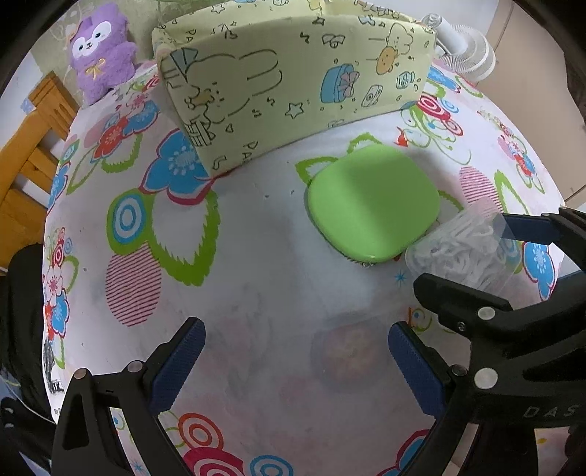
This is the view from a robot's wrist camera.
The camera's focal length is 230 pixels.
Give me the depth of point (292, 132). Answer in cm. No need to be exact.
I'd say 14 centimeters.

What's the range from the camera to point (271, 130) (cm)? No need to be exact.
Around 13 centimeters.

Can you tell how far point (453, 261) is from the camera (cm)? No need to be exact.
Roughly 11 centimeters from the viewpoint.

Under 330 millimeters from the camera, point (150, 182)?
yes

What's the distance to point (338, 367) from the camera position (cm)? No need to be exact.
I'd say 11 centimeters.

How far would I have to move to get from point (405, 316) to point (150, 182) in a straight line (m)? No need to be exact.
Best guess: 0.21 meters.

